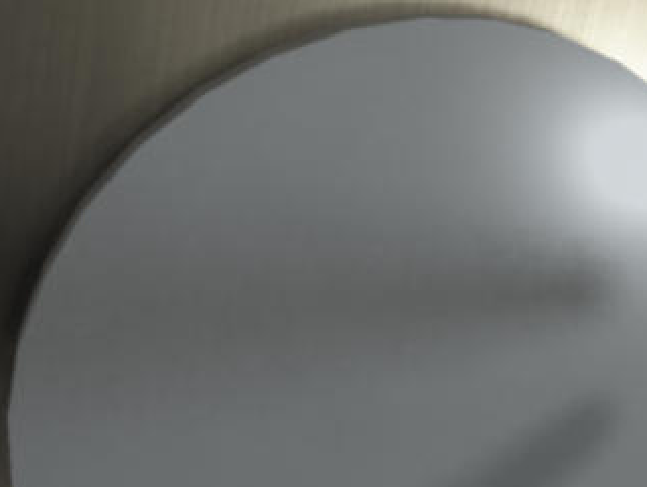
Could you estimate how far the coaster seen at 382,362 is from the camera?
0.132 m
Where along the depth axis is pixel 579,352, counting from the camera?
0.140 m
Which one is less deep in the scene, pixel 613,299 or pixel 7,141?
Pixel 7,141
Tell me the distance from the viewpoint to pixel 268,425.
0.132 m
